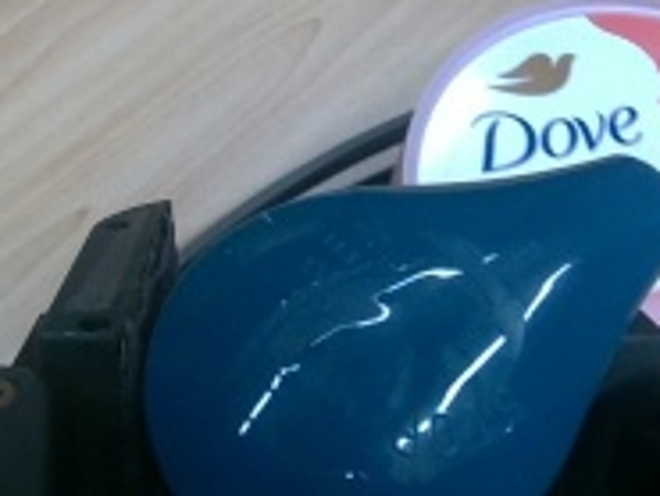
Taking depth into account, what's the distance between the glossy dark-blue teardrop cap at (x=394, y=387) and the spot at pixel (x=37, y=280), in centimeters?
Around 17.0 cm.

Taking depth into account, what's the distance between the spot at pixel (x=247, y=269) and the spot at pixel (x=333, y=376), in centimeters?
Around 1.4 cm.

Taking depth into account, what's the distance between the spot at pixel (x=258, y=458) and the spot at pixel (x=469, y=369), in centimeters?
Around 2.2 cm.

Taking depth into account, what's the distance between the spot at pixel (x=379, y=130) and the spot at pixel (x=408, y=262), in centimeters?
Around 12.6 cm.

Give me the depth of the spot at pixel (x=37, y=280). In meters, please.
It's 0.217 m away.

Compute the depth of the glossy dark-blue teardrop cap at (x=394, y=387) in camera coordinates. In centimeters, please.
Close to 7.3 cm.

